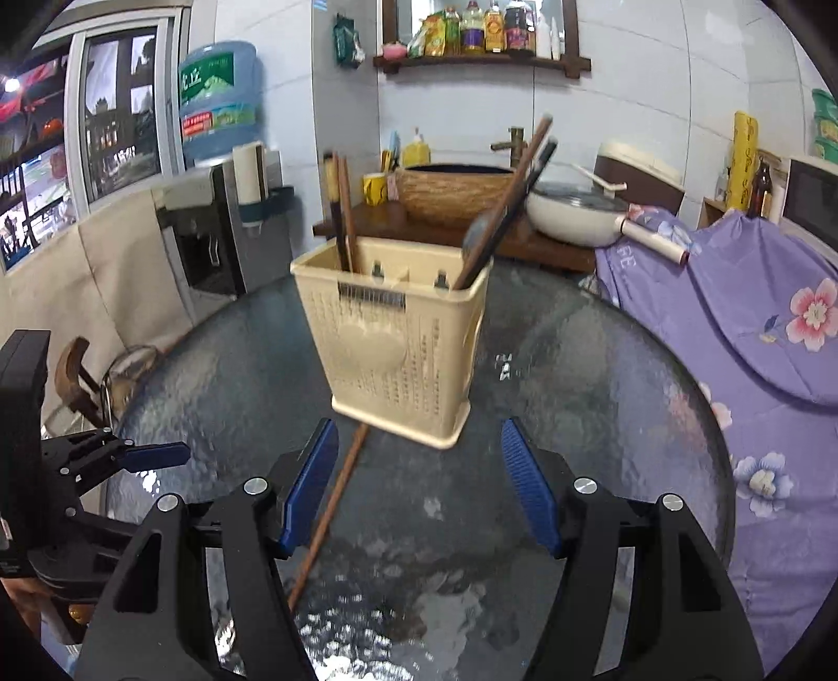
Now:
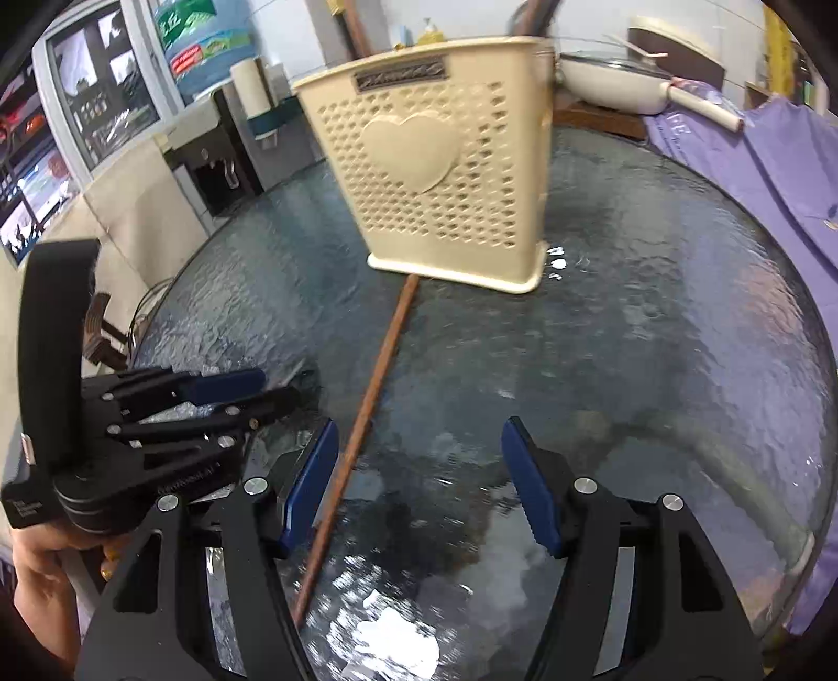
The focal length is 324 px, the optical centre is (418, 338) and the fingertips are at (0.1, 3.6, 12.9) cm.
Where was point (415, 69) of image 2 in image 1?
[381, 296]
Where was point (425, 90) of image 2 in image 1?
[387, 311]
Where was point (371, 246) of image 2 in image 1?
[334, 391]
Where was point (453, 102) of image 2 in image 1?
[405, 323]
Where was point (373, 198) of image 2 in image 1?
[340, 366]
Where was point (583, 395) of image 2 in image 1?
[495, 520]
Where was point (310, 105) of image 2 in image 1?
[302, 291]
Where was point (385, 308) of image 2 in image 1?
[343, 443]
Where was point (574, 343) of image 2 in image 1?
[490, 480]
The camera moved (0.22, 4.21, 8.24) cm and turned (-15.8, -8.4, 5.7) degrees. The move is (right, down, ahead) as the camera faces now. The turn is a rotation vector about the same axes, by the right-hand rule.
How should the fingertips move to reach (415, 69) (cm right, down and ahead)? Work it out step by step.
In image 1: (381, 296)
Lens distortion: too large to triangulate
Depth ≈ 11.1 cm
Right of the camera ≈ -0.1 cm
Down from the camera ≈ -12.4 cm
Offset = (right, down, depth) - fingertips = (-0.1, -12.4, 11.1) - (0.1, 3.6, 12.9) = (-0.2, -16.0, -1.8) cm
Is that point where the fingertips would close? no
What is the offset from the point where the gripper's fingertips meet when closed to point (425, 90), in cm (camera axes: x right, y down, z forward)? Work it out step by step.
In image 1: (387, 311)
Lens distortion: too large to triangulate
Depth ≈ 12.1 cm
Right of the camera ≈ 0.3 cm
Down from the camera ≈ -11.8 cm
Offset = (right, down, depth) - fingertips = (0.3, -11.8, 12.1) - (0.1, 3.6, 12.9) = (0.2, -15.4, -0.8) cm
Is that point where the fingertips would close? no
